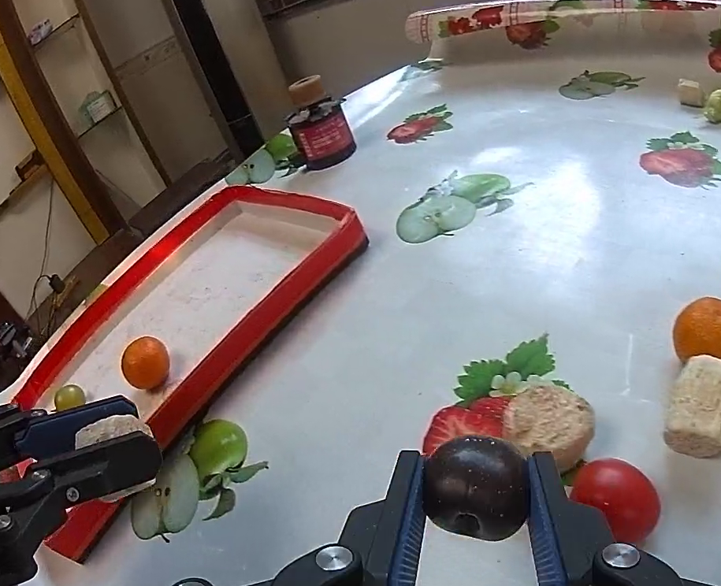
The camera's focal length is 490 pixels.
[request] Estimate depth: the surface at [568, 524]. [millimeters]
[reply] about 82 mm
[request] farther from camera: the surface at [409, 315] than the dark round plum @ [477, 488]?
[reply] yes
[request] what's the gap in depth from the surface at [485, 496] to the surface at [273, 60]
[millimeters]
[reply] about 1839 mm
[request] Find the distance between the surface at [150, 556] and the camera. [millimeters]
[reply] about 220 mm
[request] Tell me the distance from the viewpoint to the surface at [183, 488]. [millimeters]
[reply] about 246 mm
[request] What distance is the surface at [371, 272] from the camera at in millimeters?
[reply] about 320 mm
[request] Compute the norm of the vector from the dark round plum @ [477, 488] to the surface at [568, 524]. [millimeters]
[reply] about 25 mm
